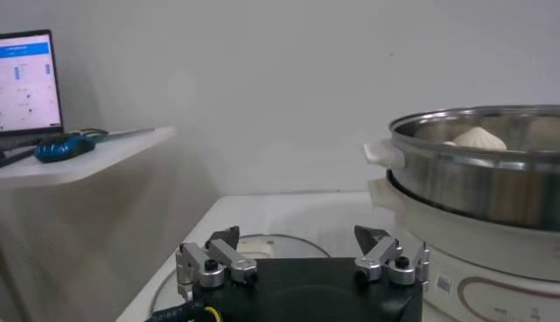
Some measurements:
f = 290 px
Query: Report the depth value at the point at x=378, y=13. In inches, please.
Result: 24.4 in
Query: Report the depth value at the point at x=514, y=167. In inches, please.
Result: 9.9 in
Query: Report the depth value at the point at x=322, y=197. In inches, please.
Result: 28.7 in
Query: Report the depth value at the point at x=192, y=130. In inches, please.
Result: 29.7 in
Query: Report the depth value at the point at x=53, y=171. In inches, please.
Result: 15.2 in
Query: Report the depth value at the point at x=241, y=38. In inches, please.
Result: 26.5 in
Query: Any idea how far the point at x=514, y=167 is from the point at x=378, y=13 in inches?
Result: 19.4 in
